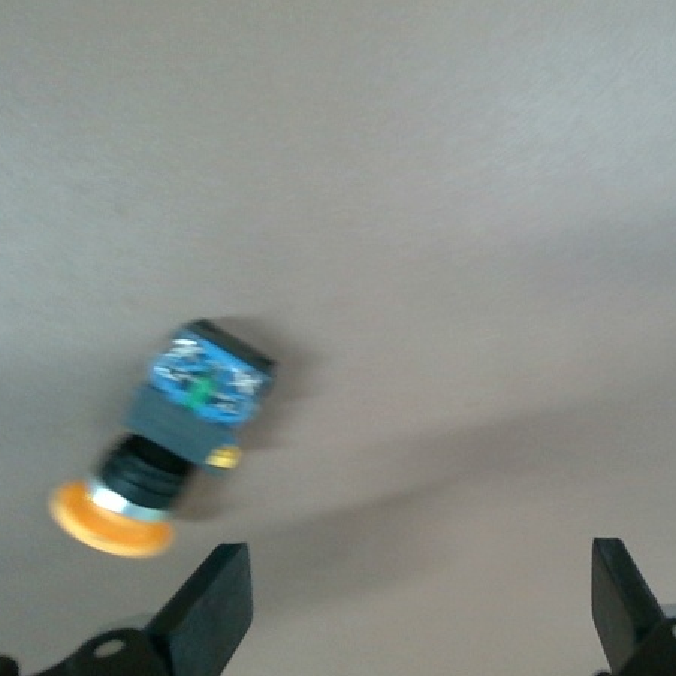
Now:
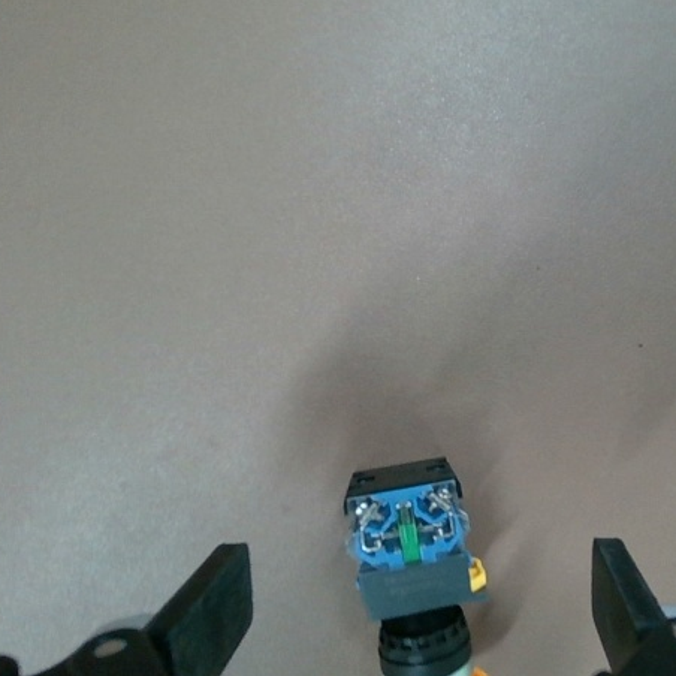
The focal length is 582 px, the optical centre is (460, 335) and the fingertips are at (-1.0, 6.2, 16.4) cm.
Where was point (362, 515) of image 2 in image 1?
[182, 347]
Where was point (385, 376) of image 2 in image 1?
[287, 272]
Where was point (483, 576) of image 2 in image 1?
[227, 462]
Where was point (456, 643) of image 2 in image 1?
[167, 490]
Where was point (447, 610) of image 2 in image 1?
[182, 463]
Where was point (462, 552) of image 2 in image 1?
[229, 432]
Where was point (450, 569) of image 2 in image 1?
[211, 435]
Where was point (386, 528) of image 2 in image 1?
[190, 370]
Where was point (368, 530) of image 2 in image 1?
[176, 361]
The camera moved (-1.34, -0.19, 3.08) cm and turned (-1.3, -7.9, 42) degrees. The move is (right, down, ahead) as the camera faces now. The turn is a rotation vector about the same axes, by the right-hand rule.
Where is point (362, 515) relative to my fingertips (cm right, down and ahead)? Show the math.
Match in image 1: (182, 347)
Lens distortion: small
With the camera's turn undone = (182, 347) rotated by (1.3, 7.9, -42) degrees = (339, 481)
Disparity in y = 481 - 515 = -34 px
Pixels from centre = 481 - 335 = 146 px
Depth = (focal length · move down - pixels from centre · move ahead) / disparity = (582 · (-0.19) - 146 · 3.08) / (-34) = (-110.58 - 449.68) / (-34) = -560.26 / (-34) = 16.5 cm
Right of the camera = (x - centre x) · depth / focal length = (362 - 460) · 16.5 / 582 = -2.8 cm
Down from the camera = (y - centre y) · depth / focal length = (515 - 335) · 16.5 / 582 = 5.1 cm
From the fingertips = (right, down, depth) - fingertips = (-2.8, 5.1, 16.5) - (-1.0, 6.2, 16.4) = (-1.8, -1.1, 0.1) cm
Between the fingers? maybe
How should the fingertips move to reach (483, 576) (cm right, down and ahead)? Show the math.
Match in image 1: (227, 462)
Lens distortion: small
With the camera's turn undone = (227, 462) rotated by (1.3, 7.9, -42) degrees = (443, 537)
Disparity in x = 443 - 483 = -40 px
Pixels from centre = 443 - 460 = -17 px
Depth = (focal length · move right - pixels from centre · move ahead) / disparity = (582 · (-1.34) - (-17) · 3.08) / (-40) = (-779.88 - (-52.36)) / (-40) = -727.52 / (-40) = 18.2 cm
Right of the camera = (x - centre x) · depth / focal length = (483 - 460) · 18.2 / 582 = 0.7 cm
Down from the camera = (y - centre y) · depth / focal length = (576 - 335) · 18.2 / 582 = 7.5 cm
From the fingertips = (right, down, depth) - fingertips = (0.7, 7.5, 18.2) - (-1.0, 6.2, 16.4) = (1.7, 1.3, 1.8) cm
Between the fingers? no
